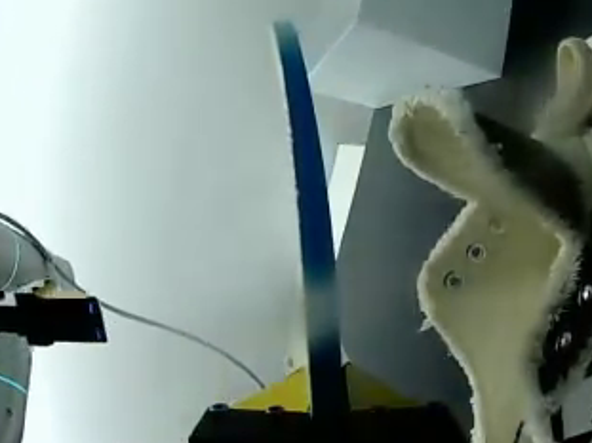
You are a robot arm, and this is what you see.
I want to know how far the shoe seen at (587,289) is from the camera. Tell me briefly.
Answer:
It's about 4.2in away.
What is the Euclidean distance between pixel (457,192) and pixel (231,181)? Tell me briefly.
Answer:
About 55.9in.
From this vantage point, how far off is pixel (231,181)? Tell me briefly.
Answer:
60.8in from the camera.
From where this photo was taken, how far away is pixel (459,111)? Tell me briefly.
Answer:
Its depth is about 4.2in.
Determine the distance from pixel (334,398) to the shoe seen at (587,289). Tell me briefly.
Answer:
Roughly 3.6in in a straight line.
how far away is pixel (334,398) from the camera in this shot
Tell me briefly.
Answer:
3.4in or so.
